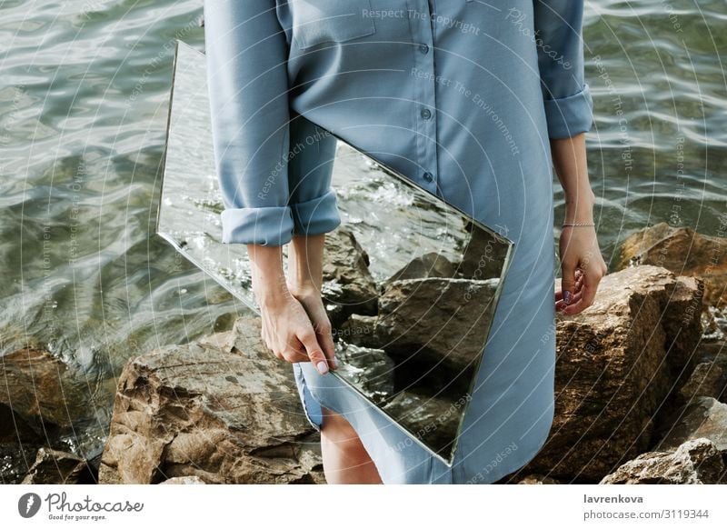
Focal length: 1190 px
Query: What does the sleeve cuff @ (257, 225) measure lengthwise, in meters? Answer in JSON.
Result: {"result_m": 0.110}
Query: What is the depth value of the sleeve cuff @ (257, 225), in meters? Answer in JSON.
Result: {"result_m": 1.859}
